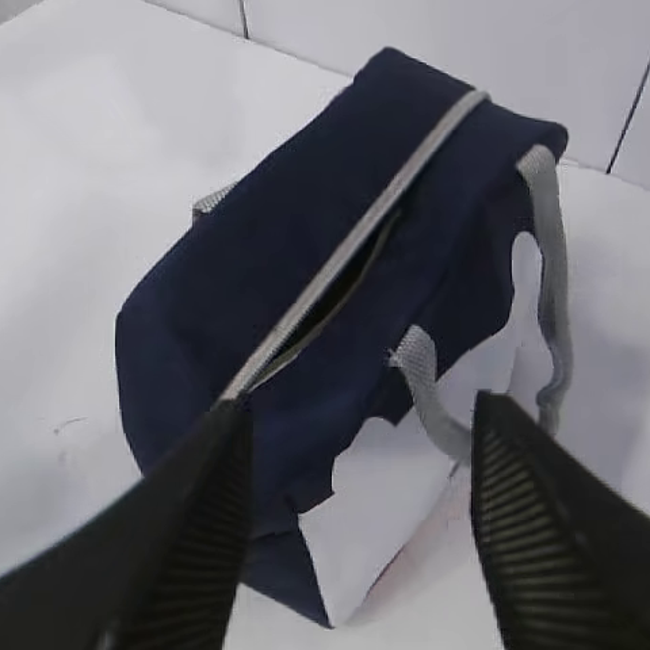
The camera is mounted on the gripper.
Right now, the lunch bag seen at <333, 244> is 11.9 centimeters from the gripper tips.
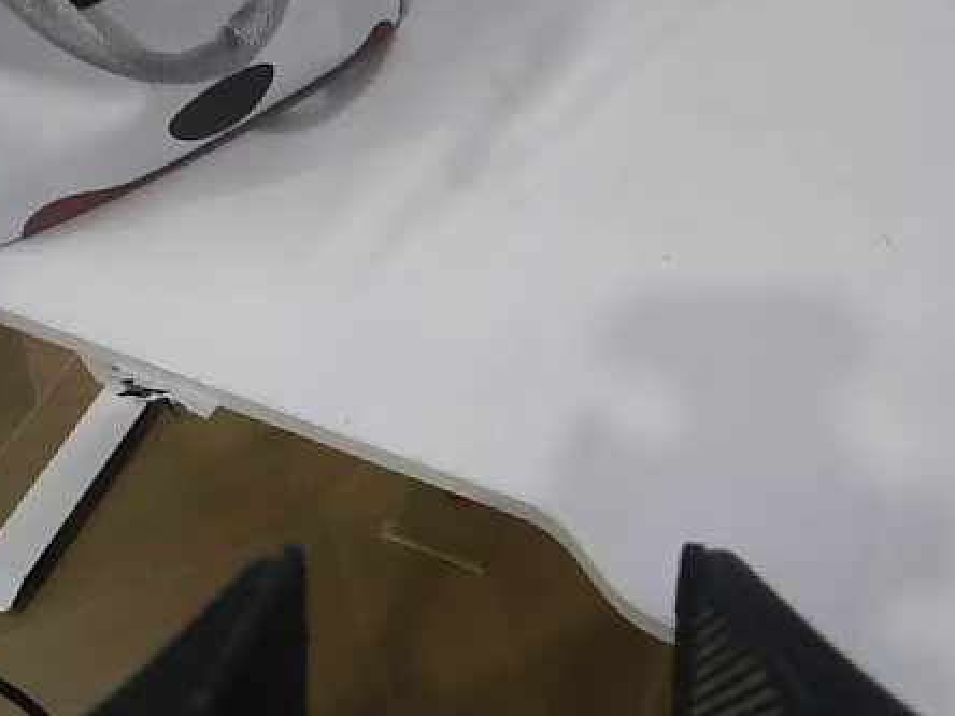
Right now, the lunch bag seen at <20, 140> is 39.2 centimeters from the gripper tips.
